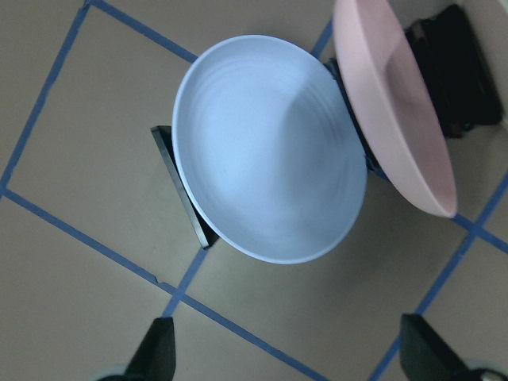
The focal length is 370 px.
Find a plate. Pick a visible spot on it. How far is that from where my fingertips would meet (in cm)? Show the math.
Where the fingertips would meet: at (284, 324), depth ~ 16.0 cm
Plate: at (271, 158), depth ~ 35.3 cm
Forward = object depth - fingertip depth = 35.3 - 16.0 = 19.3 cm
Right of the fingertips ~ 0.2 cm
Down from the fingertips ~ -9.0 cm
Straight-line distance = sqrt(forward**2 + right**2 + down**2) = sqrt(19.3**2 + 0.2**2 + (-9.0)**2) = 21.3 cm
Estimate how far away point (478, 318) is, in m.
0.410
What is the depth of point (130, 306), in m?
0.431
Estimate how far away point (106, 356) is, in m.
0.439
